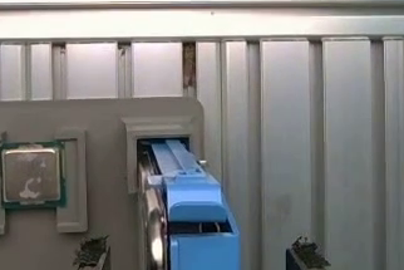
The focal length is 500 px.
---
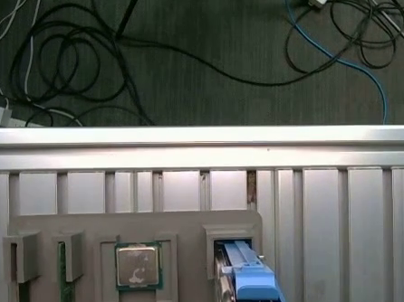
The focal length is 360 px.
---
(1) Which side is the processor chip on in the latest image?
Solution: Left
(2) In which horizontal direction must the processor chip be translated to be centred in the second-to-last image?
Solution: Right
